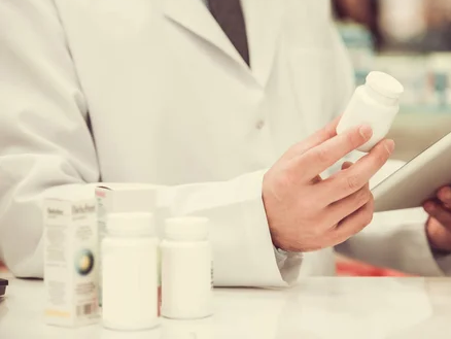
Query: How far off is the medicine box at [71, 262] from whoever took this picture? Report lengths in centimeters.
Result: About 98.0 cm.
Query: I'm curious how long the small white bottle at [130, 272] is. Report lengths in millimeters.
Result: About 91 mm.
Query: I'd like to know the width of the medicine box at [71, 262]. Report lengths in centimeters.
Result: About 4.2 cm.
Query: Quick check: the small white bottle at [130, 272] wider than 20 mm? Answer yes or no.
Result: Yes.
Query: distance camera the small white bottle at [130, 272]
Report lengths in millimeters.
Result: About 965 mm.
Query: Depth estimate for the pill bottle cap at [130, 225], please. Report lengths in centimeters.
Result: About 96.6 cm.
